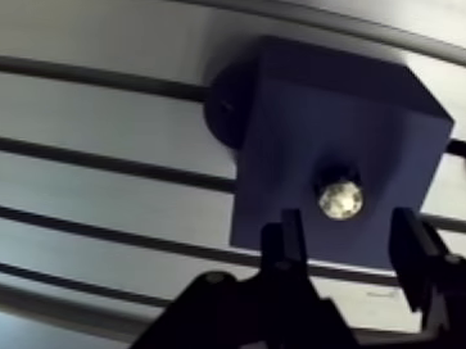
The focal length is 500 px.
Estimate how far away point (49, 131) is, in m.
0.256
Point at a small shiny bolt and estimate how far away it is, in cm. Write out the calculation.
Location: (339, 196)
Edge pixels: (319, 200), (362, 200)
Apparent size = 362 - 319 = 43 px
True size ≈ 1.7 cm
Depth = focal length * true size / apparent size = 500 * 1.7 / 43 = 19.8 cm
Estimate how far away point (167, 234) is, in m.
0.290
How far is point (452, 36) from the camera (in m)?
0.227
